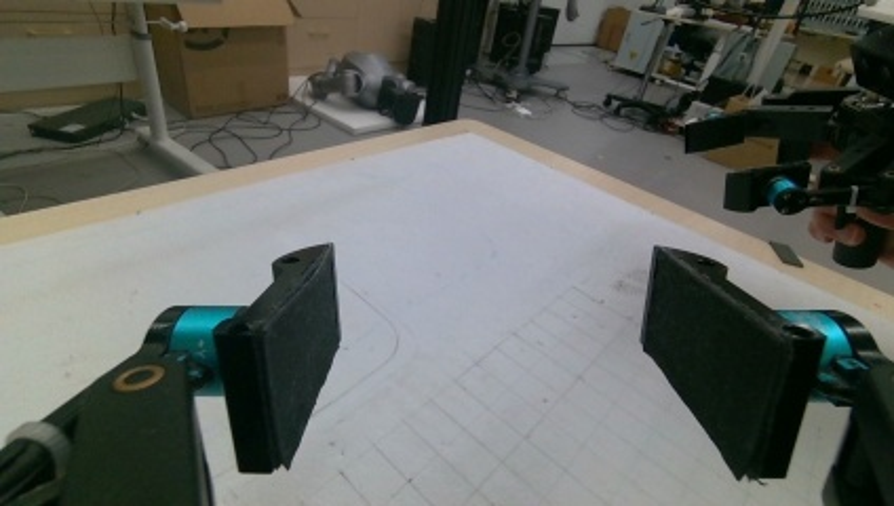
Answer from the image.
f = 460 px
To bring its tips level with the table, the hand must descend 13.0 centimetres.
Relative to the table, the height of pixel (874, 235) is 8.8 centimetres.
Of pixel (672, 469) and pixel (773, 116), pixel (672, 469) is lower.
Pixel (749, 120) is 13.4 centimetres above the table.
